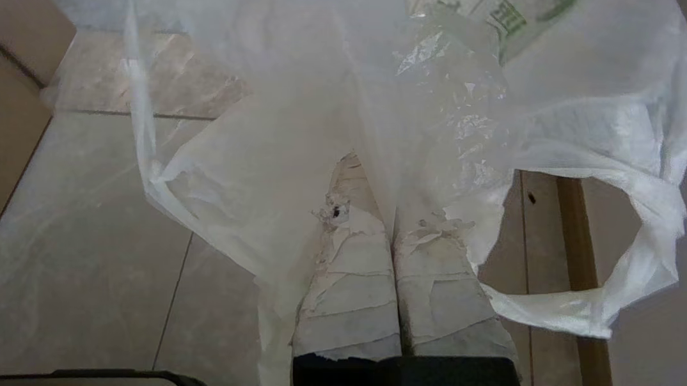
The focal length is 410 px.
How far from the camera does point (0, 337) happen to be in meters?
0.720

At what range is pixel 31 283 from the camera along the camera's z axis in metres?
0.759

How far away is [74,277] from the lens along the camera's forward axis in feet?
2.489

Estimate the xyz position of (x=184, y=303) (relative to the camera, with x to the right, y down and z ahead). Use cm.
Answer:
(-28.1, 19.4, 72.5)

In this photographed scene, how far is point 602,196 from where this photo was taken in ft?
1.993

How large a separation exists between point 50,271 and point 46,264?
0.064 ft

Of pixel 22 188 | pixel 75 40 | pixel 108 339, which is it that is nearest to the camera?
pixel 108 339

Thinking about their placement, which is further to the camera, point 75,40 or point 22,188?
point 75,40

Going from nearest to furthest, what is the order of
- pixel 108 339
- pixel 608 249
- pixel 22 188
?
pixel 608 249 < pixel 108 339 < pixel 22 188

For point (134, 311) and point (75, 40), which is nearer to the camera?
point (134, 311)

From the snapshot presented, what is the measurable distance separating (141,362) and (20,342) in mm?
228

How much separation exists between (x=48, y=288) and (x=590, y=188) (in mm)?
958

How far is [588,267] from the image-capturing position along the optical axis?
25.10 inches

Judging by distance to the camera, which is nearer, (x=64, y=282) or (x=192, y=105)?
(x=64, y=282)

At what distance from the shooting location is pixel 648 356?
0.486m

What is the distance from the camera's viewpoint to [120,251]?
775 mm

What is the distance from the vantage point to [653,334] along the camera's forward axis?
0.480 m

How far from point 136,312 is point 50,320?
6.18 inches

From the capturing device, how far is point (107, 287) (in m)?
0.746

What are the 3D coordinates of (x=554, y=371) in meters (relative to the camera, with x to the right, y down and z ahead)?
(0.328, 0.278, 0.638)

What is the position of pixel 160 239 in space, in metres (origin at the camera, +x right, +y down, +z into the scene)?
(-0.348, 0.087, 0.780)

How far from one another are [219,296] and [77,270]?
0.285 meters

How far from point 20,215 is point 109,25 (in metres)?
0.527
